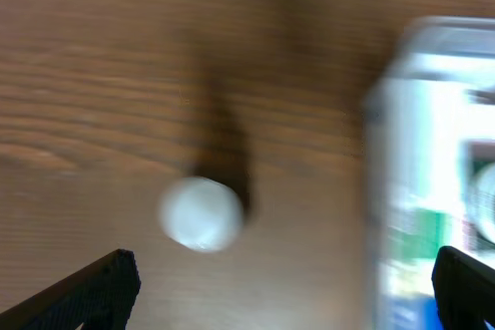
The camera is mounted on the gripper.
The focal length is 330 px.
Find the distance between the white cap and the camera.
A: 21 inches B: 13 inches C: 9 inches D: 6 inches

D: 6 inches

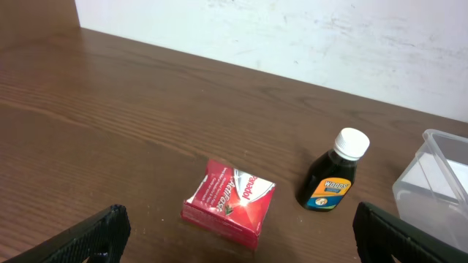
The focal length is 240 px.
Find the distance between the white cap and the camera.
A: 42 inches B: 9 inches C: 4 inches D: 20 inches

B: 9 inches

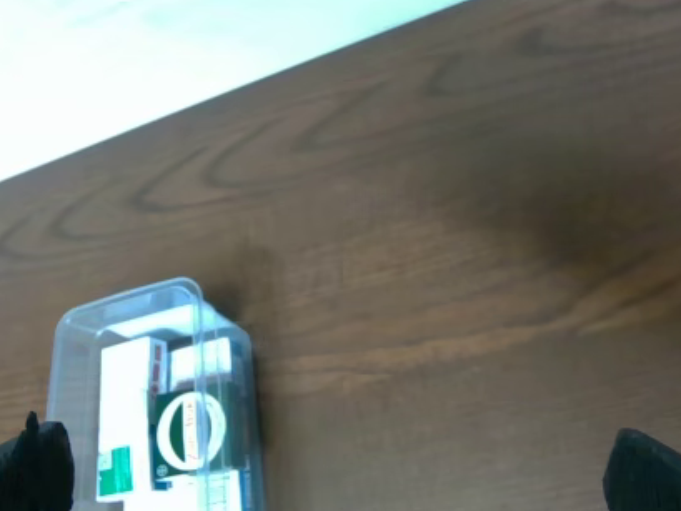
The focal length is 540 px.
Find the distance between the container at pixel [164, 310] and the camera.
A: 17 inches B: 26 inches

A: 17 inches

